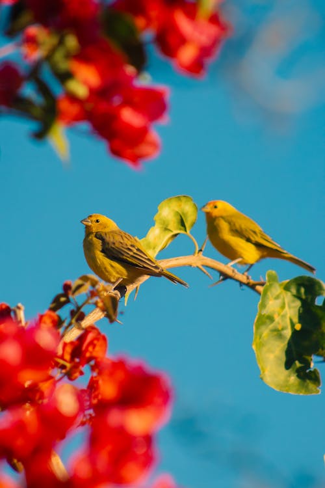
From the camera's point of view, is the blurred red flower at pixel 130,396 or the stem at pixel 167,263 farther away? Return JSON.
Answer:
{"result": "stem"}
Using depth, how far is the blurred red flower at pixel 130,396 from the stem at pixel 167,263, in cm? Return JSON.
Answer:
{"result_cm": 33.3}
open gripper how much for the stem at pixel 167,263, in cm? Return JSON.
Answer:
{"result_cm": 0.9}
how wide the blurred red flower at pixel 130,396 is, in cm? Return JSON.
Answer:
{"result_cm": 6.6}
